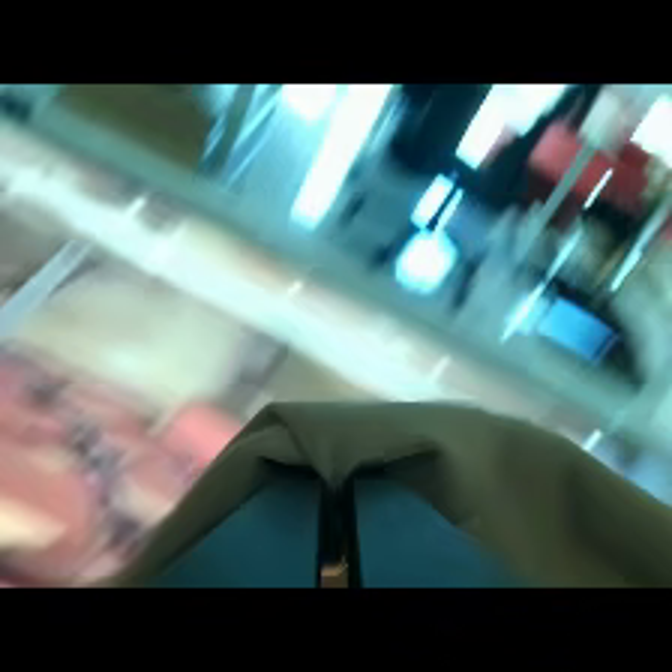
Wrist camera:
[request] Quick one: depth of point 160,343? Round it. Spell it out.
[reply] seventy-seven centimetres
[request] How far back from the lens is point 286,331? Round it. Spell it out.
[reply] eighty-nine centimetres
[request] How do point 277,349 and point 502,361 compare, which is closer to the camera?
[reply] point 277,349
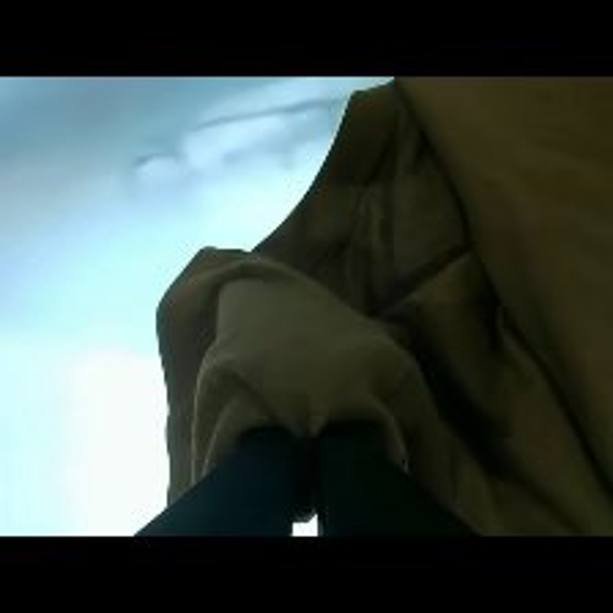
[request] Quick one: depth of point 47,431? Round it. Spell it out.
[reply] thirty-six centimetres
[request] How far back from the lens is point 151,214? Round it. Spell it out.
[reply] thirty-seven centimetres
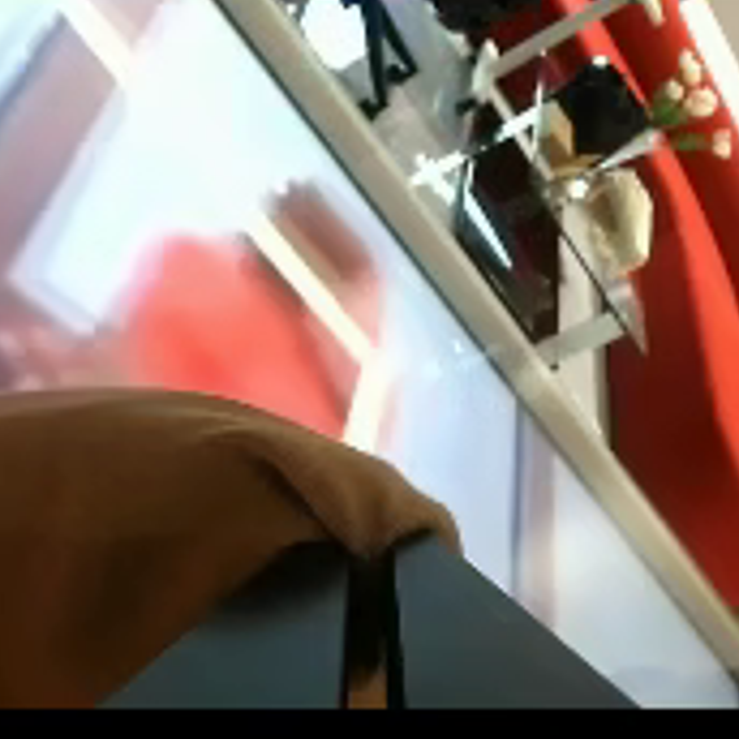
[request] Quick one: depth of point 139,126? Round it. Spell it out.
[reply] sixty-three centimetres
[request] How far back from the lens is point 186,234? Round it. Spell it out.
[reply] sixty-two centimetres
